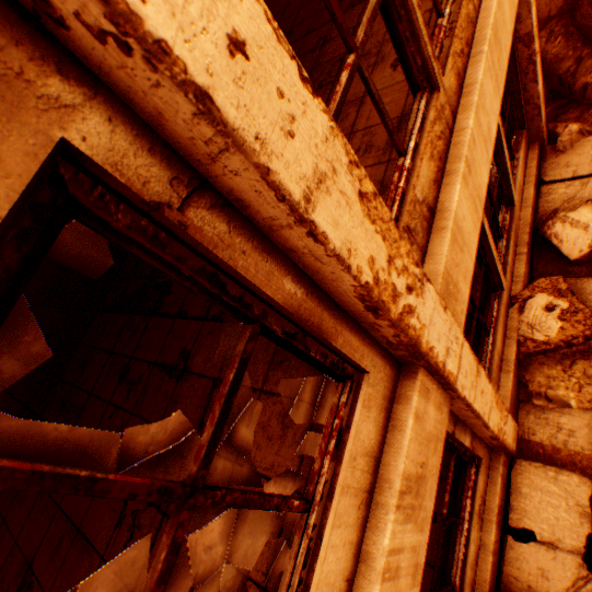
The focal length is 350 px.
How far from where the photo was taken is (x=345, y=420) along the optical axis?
5.74 ft

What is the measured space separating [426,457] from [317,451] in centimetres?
89

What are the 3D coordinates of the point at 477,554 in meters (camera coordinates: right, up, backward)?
(2.02, -2.88, -3.80)

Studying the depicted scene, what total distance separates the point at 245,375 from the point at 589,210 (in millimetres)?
5400

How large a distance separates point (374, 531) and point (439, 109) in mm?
2755

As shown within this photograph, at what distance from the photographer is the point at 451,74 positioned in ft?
9.11

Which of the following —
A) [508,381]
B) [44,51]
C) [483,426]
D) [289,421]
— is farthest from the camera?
[508,381]

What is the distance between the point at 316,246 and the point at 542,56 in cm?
763

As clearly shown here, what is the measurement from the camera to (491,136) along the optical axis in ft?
10.9

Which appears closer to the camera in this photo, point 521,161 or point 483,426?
point 483,426

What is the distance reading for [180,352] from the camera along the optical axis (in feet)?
12.0

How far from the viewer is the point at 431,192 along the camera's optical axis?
2.49 metres

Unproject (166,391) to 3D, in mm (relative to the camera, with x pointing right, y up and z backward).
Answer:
(-1300, -963, -3479)

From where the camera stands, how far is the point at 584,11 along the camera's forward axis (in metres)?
5.36

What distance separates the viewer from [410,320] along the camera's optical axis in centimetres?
172

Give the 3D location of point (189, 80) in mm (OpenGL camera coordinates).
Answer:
(-229, 462, -770)

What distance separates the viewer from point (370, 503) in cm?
185

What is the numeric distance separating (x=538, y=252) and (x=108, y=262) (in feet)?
23.3

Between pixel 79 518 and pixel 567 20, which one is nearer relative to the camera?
pixel 79 518

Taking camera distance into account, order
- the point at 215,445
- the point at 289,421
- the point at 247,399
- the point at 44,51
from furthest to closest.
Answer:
the point at 247,399
the point at 289,421
the point at 215,445
the point at 44,51

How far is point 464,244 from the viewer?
8.83 feet

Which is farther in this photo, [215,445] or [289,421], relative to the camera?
[289,421]

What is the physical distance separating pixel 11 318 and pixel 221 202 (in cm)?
980
